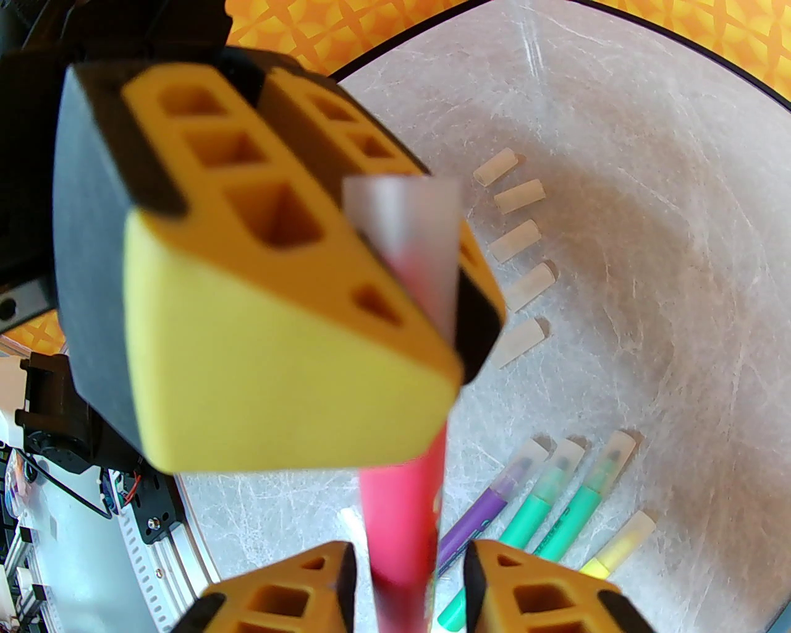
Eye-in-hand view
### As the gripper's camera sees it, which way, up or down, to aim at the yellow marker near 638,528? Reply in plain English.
That's a move down.

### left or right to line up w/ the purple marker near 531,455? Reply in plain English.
It's right for the purple marker near 531,455.

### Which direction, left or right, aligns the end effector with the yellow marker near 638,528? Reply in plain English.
Looks like right.

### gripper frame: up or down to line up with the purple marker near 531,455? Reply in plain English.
Shift down.

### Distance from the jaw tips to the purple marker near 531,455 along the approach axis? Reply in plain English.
About 11.0 centimeters, forward only.

